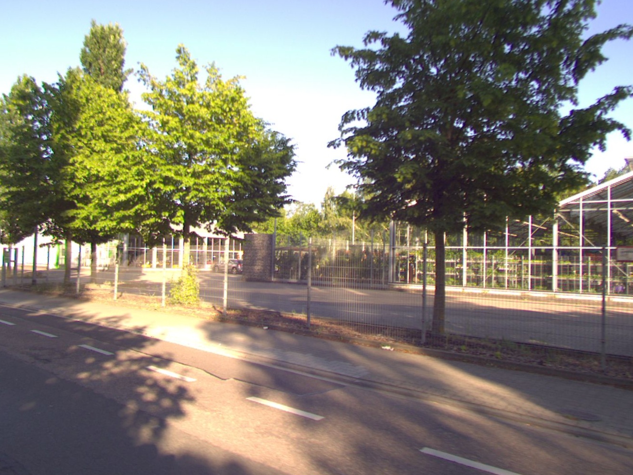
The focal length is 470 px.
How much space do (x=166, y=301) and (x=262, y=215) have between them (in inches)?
130

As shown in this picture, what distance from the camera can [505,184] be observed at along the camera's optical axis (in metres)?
8.28

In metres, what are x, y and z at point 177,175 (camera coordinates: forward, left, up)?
(12.00, 3.58, 1.54)

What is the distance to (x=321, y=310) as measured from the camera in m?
12.7

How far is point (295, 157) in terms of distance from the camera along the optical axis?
13138mm

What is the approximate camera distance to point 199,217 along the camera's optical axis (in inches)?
585

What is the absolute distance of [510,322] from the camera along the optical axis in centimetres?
1127

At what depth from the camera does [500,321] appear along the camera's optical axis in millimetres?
11403

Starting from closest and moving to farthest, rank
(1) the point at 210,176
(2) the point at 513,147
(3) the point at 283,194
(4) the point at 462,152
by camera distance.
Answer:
(4) the point at 462,152
(2) the point at 513,147
(1) the point at 210,176
(3) the point at 283,194

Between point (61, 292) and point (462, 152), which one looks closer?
point (462, 152)

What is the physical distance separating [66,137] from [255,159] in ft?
27.8

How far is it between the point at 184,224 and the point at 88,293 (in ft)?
14.3

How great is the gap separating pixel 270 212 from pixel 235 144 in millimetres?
1887

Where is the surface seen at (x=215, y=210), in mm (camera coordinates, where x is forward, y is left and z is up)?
(13889, 3014, 781)

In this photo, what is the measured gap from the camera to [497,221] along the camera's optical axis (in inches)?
317

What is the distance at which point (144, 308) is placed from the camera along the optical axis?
11239 mm

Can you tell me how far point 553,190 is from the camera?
7.93 meters

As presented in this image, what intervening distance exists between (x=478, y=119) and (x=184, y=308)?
7574 millimetres

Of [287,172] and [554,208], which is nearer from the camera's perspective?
[554,208]

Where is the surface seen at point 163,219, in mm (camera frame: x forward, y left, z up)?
(13747, 4552, 510)

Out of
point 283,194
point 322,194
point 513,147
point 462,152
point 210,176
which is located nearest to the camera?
point 462,152

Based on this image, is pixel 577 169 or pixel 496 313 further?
pixel 496 313

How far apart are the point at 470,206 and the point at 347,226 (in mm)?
58374
